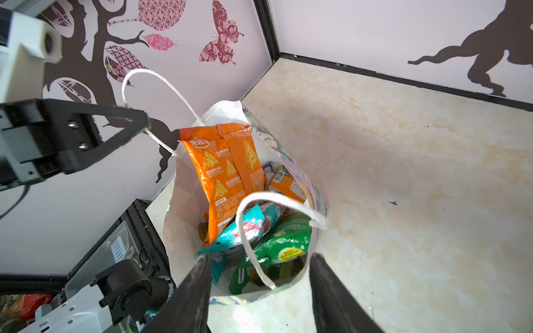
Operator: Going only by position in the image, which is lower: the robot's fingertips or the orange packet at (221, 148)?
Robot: The robot's fingertips.
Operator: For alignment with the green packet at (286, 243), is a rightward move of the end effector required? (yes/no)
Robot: Yes.
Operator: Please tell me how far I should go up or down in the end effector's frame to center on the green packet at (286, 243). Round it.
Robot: 9cm down.
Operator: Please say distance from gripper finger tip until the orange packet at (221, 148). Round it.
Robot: 17cm.
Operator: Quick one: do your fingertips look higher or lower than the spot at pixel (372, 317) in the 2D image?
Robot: Higher.
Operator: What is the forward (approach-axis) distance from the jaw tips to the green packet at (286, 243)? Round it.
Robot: 8cm.
